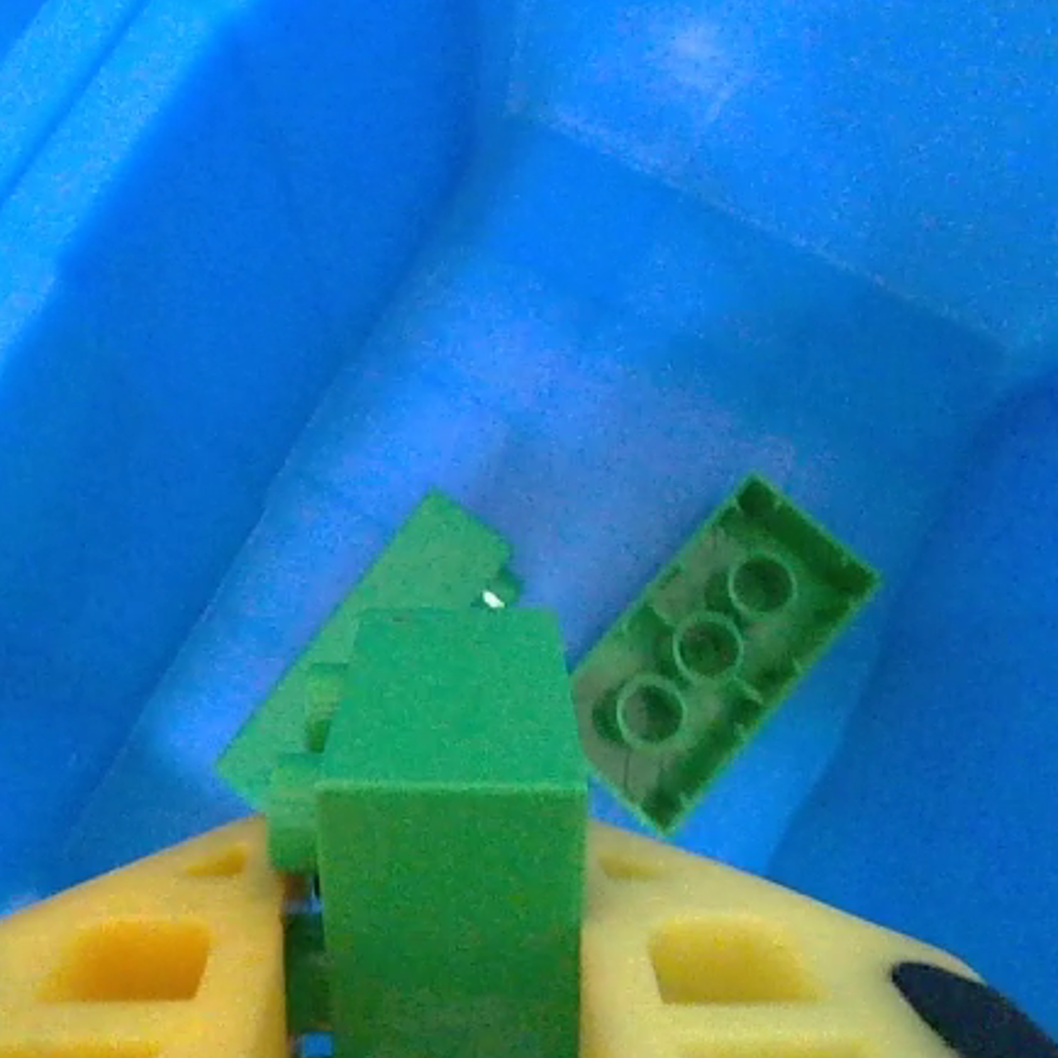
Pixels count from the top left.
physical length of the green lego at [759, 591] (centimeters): 6.4
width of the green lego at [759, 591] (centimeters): 3.1
